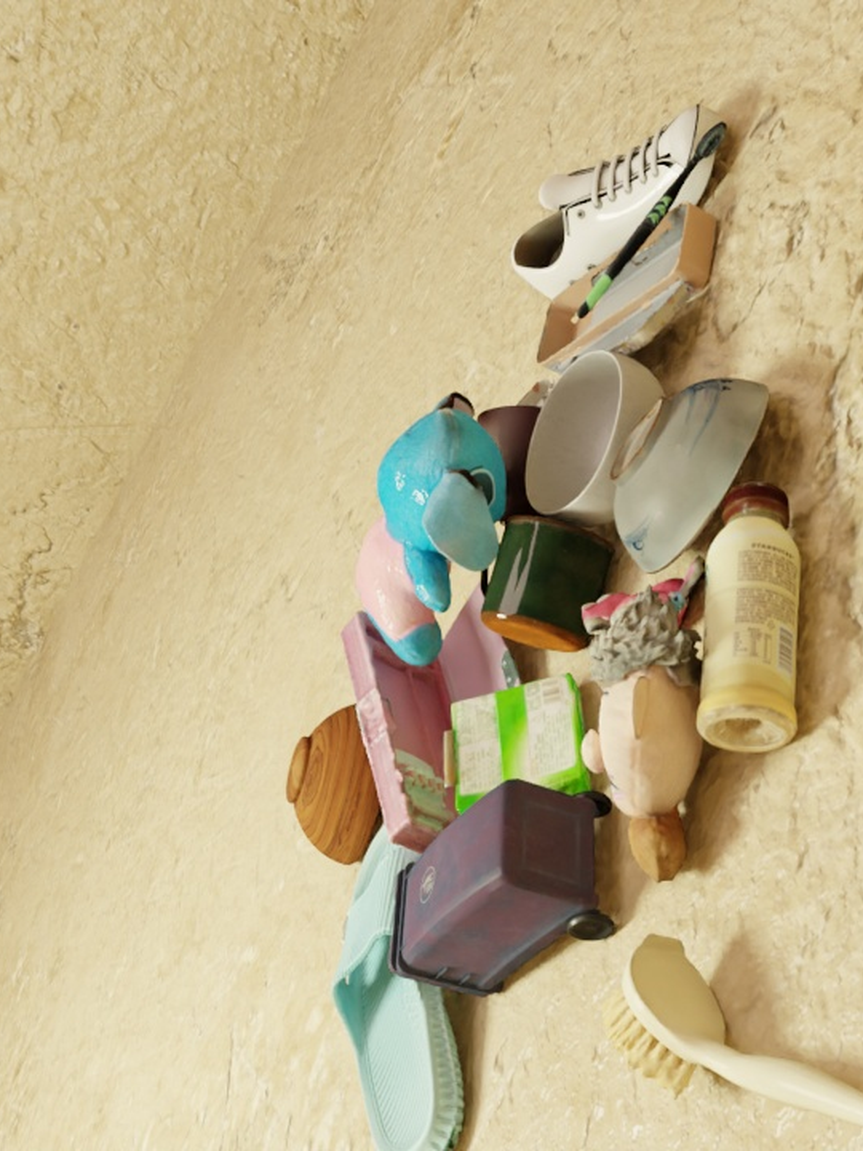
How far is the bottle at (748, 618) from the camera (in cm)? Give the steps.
Opposite edges: (753, 482), (746, 752)
Real size across the line of sight ≈ 15.9 cm
Apparent size = √((753 - 746)² + (752 - 482)²) = 270 px
Focal length ≈ 1470 px
Depth = focal length · real size / apparent size = 1470 · 15.9 / 270 = 86.6 cm
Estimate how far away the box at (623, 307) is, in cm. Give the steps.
Opposite edges: (539, 366), (718, 234)
Real size across the line of sight ≈ 18.3 cm
Apparent size = √((718 - 539)² + (366 - 234)²) = 222 px
Depth = focal length · real size / apparent size = 1470 · 18.3 / 222 = 121.2 cm
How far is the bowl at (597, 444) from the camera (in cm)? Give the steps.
Opposite edges: (624, 355), (557, 516)
Real size across the line of sight ≈ 13.1 cm
Apparent size = √((624 - 557)² + (516 - 355)²) = 174 px
Depth = focal length · real size / apparent size = 1470 · 13.1 / 174 = 110.7 cm
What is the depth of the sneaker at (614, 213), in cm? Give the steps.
Opposite edges: (513, 258), (718, 123)
Real size across the line of sight ≈ 21.0 cm
Apparent size = √((718 - 513)² + (258 - 123)²) = 245 px
Depth = focal length · real size / apparent size = 1470 · 21.0 / 245 = 126.0 cm
